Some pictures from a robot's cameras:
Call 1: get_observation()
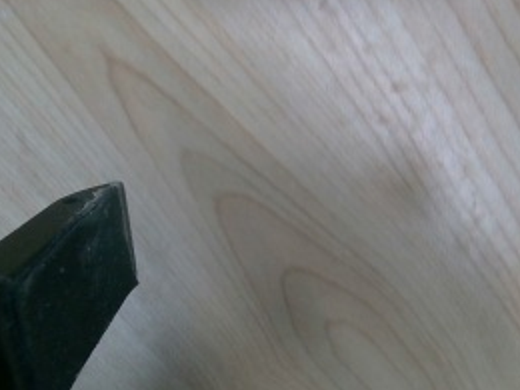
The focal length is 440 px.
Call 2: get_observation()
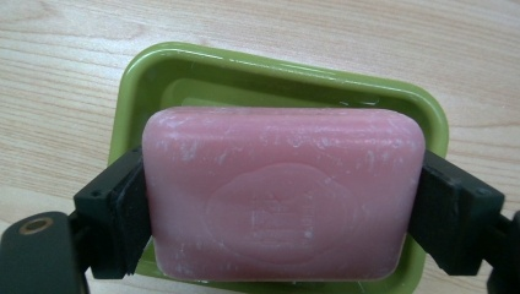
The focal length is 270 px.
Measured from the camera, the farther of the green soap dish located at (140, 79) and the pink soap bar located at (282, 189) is the green soap dish.
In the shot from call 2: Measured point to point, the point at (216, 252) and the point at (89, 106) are 10.9 cm apart.
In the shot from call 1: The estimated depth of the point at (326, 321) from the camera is 12.4 cm.
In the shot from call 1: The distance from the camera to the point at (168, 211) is 12.1 cm.
